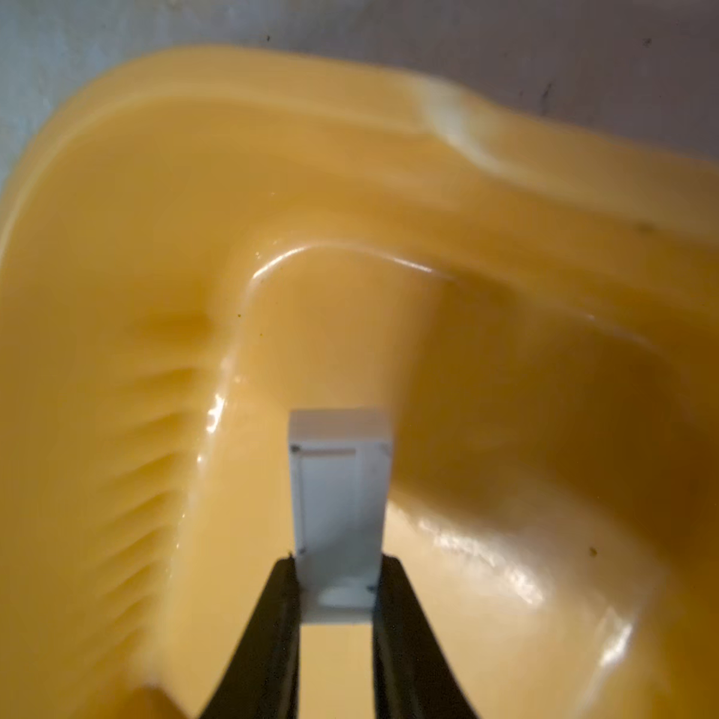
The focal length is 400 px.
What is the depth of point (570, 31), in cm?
8.7
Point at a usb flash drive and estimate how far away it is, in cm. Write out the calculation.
Position in the image: (338, 492)
Opposite edges: (292, 516), (384, 516)
Span in pixels = 384 - 292 = 92 px
Physical span ≈ 1.7 cm
Distance from the camera = focal length × physical span / span in pixels = 400 × 1.7 / 92 = 7.4 cm
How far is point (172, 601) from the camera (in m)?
0.150
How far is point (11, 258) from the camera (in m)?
0.061
